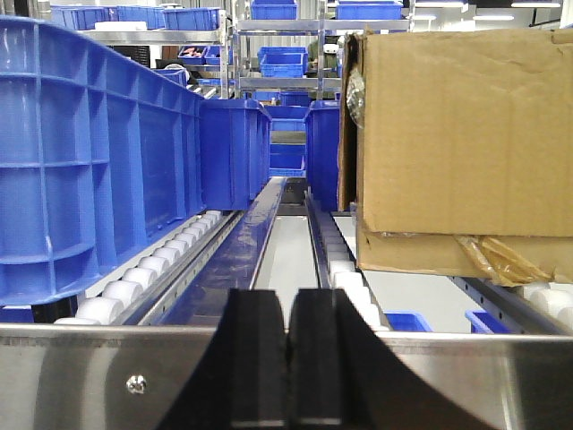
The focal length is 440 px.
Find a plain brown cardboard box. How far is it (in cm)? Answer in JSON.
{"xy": [457, 143], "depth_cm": 33.8}
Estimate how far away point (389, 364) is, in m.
0.08
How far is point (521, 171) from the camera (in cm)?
33.5
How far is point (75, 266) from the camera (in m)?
0.28
